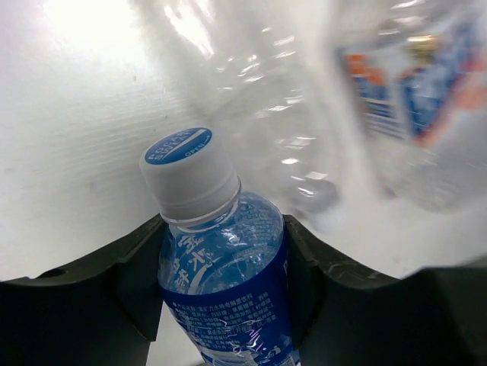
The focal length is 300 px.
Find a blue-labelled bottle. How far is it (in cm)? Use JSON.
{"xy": [224, 262], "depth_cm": 10.7}
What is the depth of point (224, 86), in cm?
20.5
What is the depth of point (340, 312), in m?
0.061
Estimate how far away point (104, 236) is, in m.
0.221
